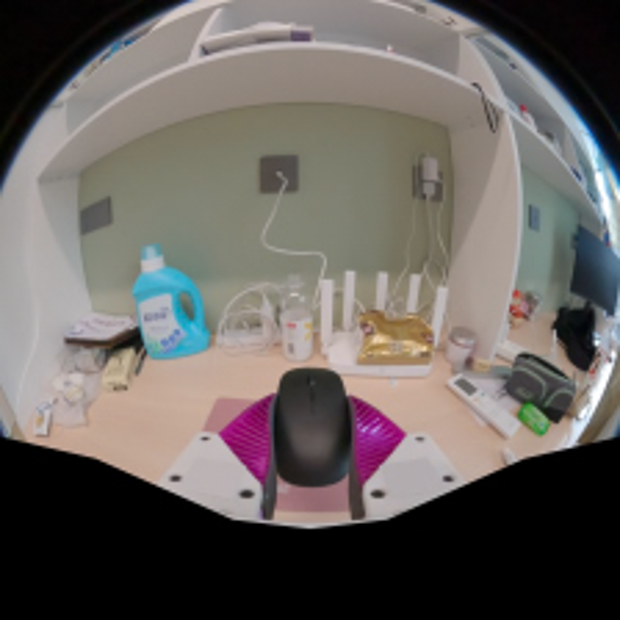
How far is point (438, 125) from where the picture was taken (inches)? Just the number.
17.2
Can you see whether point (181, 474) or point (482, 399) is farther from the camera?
point (482, 399)
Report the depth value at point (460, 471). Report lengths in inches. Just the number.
9.4
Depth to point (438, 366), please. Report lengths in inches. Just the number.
19.1
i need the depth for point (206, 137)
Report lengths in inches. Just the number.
17.3
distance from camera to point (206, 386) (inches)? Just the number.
17.6
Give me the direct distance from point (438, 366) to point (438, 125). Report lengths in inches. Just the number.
25.1
